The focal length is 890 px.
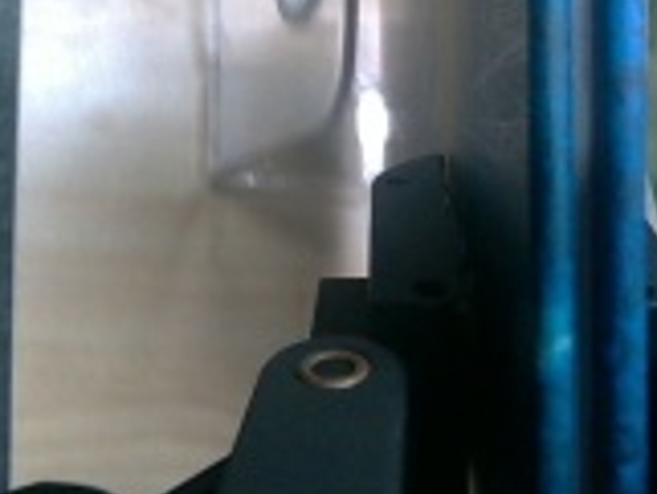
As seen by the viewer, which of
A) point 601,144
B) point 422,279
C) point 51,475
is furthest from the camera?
point 51,475

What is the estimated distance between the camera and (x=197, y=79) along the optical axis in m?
0.346

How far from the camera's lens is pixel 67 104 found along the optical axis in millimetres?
330

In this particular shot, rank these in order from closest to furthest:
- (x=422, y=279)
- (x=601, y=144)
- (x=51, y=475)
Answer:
(x=601, y=144), (x=422, y=279), (x=51, y=475)

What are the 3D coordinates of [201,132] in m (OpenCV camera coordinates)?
(-0.048, -0.044, 0.346)

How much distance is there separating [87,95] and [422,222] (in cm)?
25.6

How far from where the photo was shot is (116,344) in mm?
333

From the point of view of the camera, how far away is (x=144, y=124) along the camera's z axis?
0.339m

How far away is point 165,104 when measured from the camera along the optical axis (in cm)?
34.2

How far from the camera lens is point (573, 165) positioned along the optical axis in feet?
0.215

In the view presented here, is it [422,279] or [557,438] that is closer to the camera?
[557,438]

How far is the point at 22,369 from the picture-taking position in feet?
1.057

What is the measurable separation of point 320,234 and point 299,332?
0.132 feet

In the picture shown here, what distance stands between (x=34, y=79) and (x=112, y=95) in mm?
27

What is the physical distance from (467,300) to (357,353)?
0.014m

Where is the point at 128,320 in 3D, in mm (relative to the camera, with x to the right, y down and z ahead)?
(-73, 27, 335)

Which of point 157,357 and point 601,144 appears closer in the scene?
point 601,144

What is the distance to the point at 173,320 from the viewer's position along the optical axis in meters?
0.340

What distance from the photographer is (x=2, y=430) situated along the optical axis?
3.008ft

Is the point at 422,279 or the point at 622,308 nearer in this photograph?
the point at 622,308

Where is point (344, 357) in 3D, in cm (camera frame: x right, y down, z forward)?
(0.2, 1.0, 8.0)

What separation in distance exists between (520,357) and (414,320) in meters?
0.016

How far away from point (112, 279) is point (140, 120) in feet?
0.198
